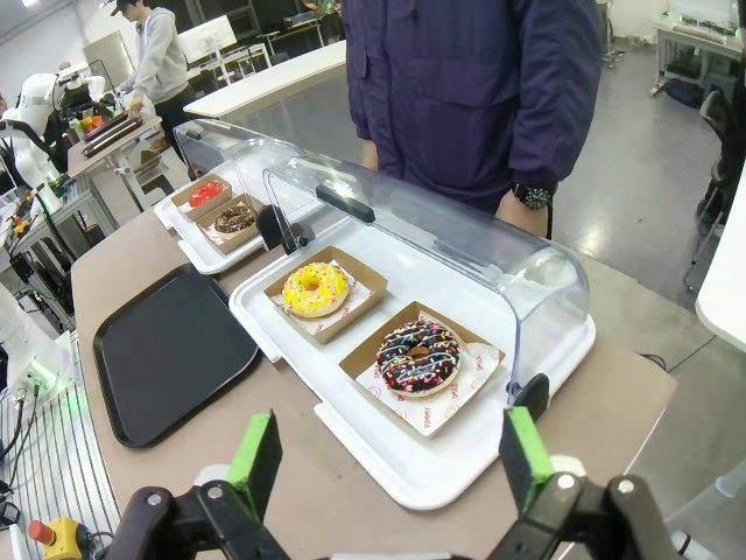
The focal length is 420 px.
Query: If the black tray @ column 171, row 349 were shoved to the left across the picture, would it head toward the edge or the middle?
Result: the edge
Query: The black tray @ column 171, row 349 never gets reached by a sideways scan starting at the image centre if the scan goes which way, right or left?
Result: right
